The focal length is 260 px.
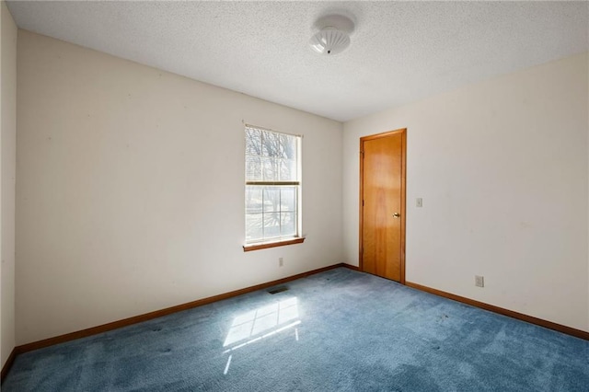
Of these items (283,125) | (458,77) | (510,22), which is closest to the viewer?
(510,22)

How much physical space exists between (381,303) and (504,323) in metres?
1.15

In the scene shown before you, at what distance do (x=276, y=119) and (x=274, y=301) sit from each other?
239 centimetres

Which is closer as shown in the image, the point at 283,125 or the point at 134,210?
the point at 134,210

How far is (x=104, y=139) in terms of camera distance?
7.73 ft

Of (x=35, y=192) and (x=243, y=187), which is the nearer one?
(x=35, y=192)

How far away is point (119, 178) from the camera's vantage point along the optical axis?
2430mm

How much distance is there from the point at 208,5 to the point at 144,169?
1.59 m

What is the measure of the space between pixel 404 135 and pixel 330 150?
1.19m

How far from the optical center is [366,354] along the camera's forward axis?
2031 mm

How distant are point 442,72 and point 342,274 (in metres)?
2.98

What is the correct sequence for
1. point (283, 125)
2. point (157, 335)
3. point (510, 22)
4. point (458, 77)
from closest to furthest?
point (510, 22)
point (157, 335)
point (458, 77)
point (283, 125)

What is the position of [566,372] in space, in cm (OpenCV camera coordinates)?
(194, 126, 184)

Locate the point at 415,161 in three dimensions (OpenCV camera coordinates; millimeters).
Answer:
(1641, -468, 3510)

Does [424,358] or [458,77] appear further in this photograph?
[458,77]

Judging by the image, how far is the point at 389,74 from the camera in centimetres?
273

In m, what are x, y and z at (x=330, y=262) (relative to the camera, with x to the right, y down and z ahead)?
(0.61, 1.12, 4.35)

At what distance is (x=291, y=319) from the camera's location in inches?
102

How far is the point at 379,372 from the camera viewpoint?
183 cm

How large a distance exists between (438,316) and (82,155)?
3730mm

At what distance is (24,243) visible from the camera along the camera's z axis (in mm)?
2037

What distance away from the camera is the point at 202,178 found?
2953 mm

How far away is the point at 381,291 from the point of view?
11.1 ft
